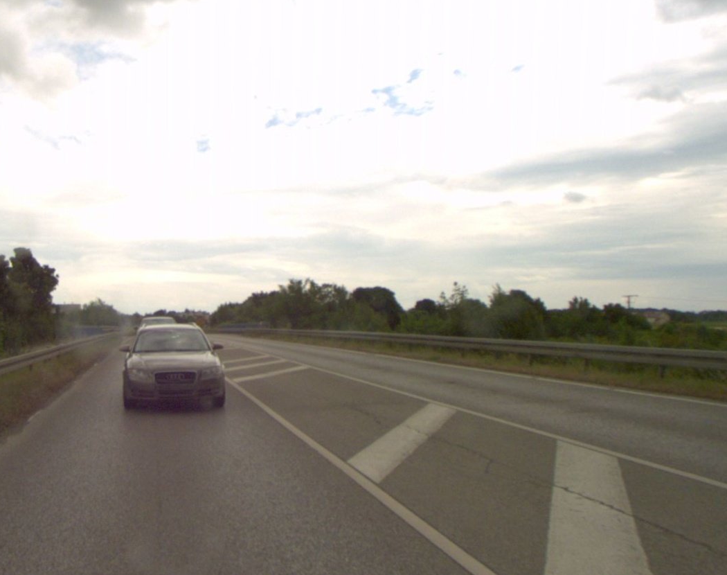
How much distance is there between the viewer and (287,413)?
10651 mm

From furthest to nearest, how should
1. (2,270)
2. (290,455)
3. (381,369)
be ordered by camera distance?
1. (2,270)
2. (381,369)
3. (290,455)

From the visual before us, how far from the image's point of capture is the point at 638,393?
13528mm

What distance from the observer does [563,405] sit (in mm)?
11909

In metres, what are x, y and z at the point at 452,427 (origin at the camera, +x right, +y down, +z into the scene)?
(1.09, 1.98, 9.64)

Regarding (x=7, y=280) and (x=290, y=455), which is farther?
(x=7, y=280)

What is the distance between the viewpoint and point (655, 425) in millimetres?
10175

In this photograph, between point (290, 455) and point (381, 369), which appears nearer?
point (290, 455)

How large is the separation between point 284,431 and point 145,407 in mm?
2324

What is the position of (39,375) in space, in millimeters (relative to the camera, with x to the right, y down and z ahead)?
(-8138, 2208, 14389)

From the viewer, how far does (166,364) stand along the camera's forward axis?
10107 mm

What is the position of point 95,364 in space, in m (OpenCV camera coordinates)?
(-9.47, 2.69, 20.77)

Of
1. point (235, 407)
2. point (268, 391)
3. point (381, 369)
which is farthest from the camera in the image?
point (381, 369)

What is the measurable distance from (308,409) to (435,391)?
3.55 meters

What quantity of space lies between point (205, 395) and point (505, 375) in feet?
30.3

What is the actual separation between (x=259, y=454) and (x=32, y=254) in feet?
146

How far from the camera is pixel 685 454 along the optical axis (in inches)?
327

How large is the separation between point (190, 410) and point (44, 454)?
12.8 feet

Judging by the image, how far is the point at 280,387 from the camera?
14.3m

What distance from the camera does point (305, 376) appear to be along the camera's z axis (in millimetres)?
16943

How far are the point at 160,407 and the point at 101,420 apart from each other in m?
1.26

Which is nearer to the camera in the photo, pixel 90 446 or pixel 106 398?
pixel 90 446

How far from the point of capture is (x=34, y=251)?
147 ft
